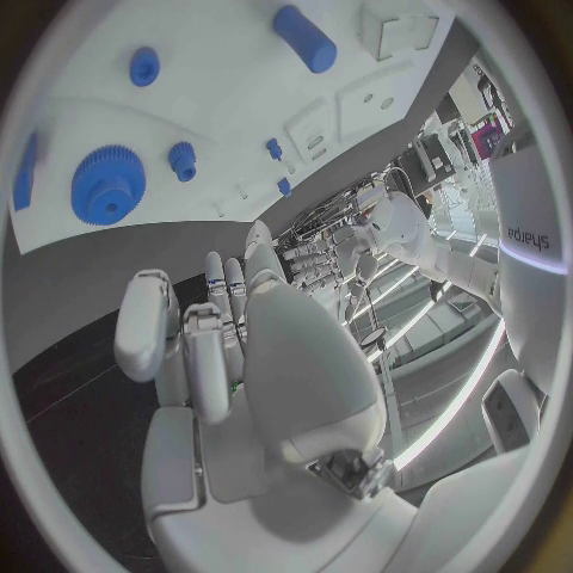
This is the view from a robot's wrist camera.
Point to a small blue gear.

(x=182, y=159)

